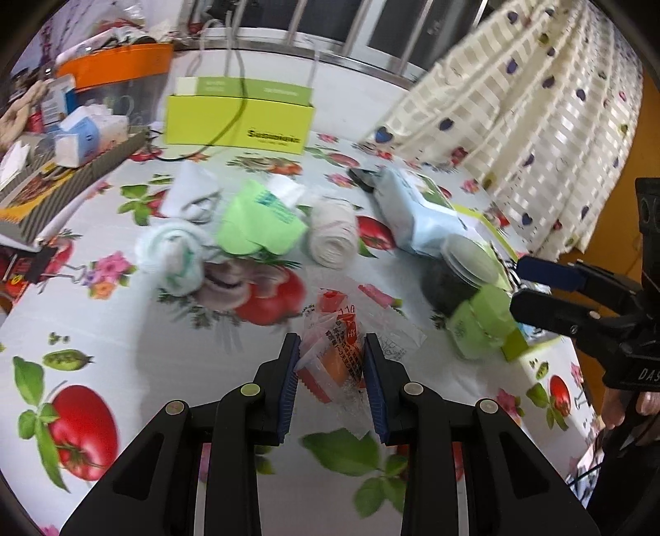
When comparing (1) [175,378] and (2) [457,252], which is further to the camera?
(2) [457,252]

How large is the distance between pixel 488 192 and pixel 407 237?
1.789 feet

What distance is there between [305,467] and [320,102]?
61.6 centimetres

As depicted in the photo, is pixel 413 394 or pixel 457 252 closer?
pixel 413 394

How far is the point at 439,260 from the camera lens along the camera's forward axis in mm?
217

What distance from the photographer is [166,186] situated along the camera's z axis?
0.795ft

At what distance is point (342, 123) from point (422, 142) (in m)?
0.20

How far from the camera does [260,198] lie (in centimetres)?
21.7

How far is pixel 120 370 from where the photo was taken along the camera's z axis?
0.11m

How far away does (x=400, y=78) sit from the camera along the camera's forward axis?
43.6cm

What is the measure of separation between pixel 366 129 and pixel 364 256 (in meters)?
0.43

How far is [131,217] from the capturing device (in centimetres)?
19.5

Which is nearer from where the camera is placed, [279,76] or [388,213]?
[388,213]

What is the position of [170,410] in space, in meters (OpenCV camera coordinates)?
(-0.049, 0.041, 0.060)

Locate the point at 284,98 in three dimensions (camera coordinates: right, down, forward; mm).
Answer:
(-69, -280, 322)

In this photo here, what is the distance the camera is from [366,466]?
0.387ft

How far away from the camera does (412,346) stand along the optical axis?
0.459ft

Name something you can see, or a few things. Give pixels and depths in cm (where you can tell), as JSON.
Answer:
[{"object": "desk", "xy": [165, 351], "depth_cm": 13.1}, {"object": "green cloth", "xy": [260, 223], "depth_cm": 20.6}, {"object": "orange-printed clear packet", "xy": [334, 355]}]
